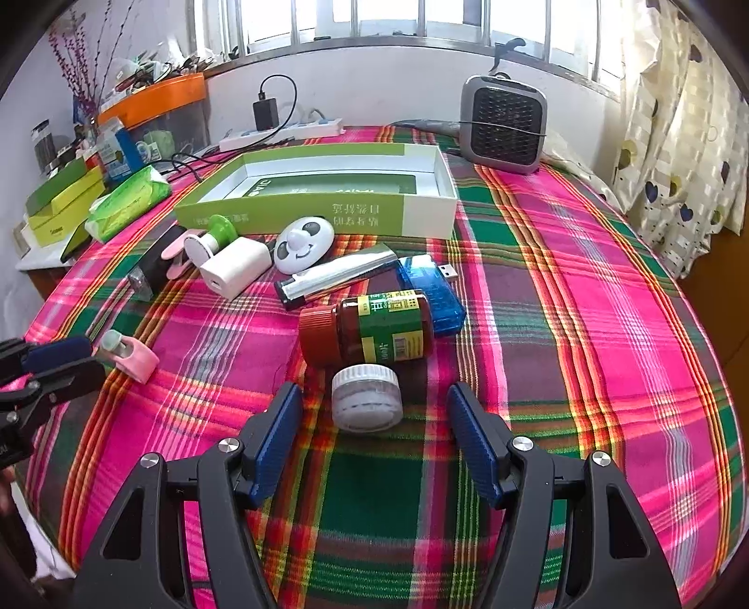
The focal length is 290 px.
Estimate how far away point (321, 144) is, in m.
0.291
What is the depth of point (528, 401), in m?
0.119
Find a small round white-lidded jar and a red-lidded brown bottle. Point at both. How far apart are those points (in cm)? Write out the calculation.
Small round white-lidded jar: at (365, 392), depth ≈ 10.1 cm
Red-lidded brown bottle: at (386, 328), depth ≈ 11.6 cm
Gap in the image plane ≈ 2.4 cm
Depth gap = 11.6 - 10.1 = 1.5 cm
Distance = √(gap in the image plane² + depth gap²) = √(2.4² + 1.5²) = 2.8 cm
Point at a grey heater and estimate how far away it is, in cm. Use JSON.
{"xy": [503, 115], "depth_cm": 27.2}
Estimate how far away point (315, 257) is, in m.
0.176
